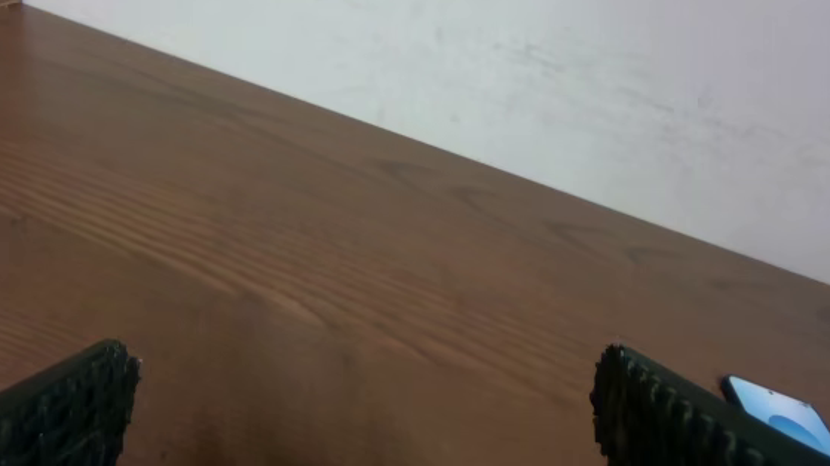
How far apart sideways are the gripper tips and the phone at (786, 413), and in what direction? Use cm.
right: 31.9

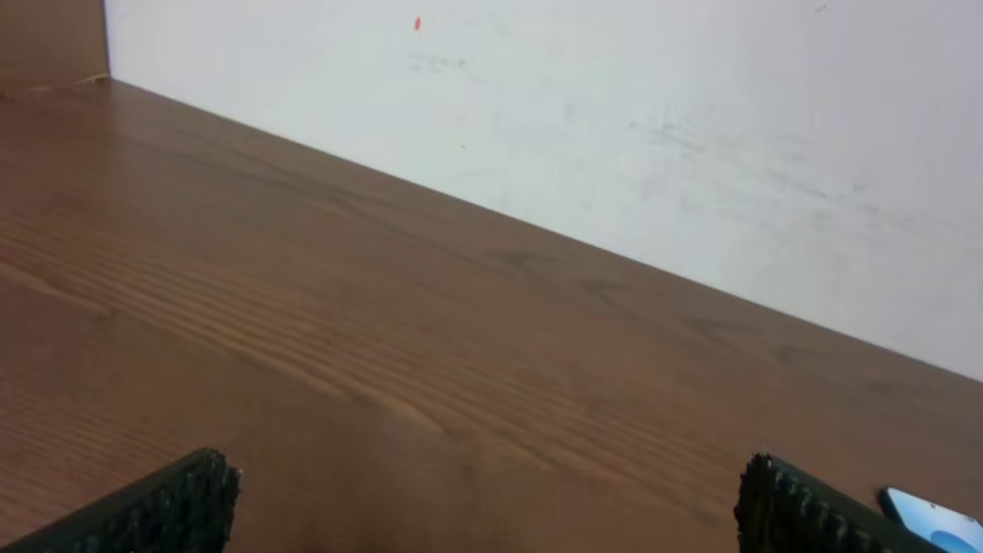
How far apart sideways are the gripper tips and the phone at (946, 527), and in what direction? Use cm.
right: 31.8

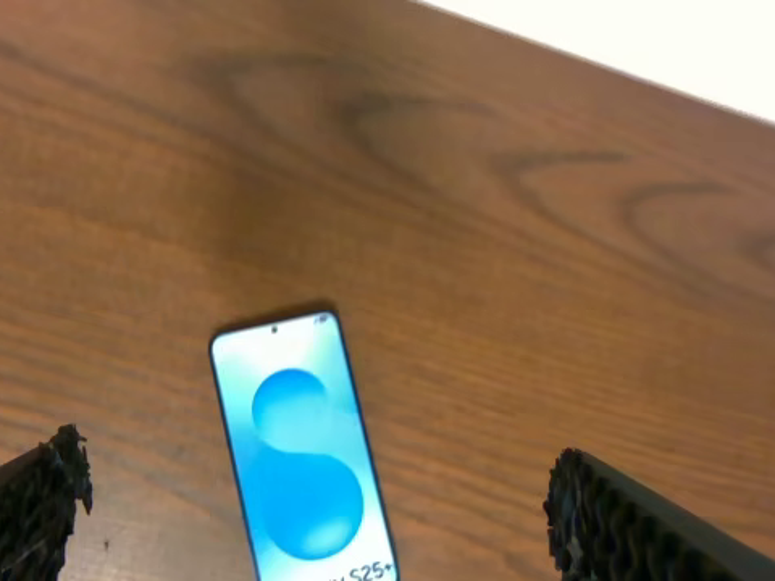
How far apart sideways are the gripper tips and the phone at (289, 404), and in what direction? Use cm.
left: 1.4

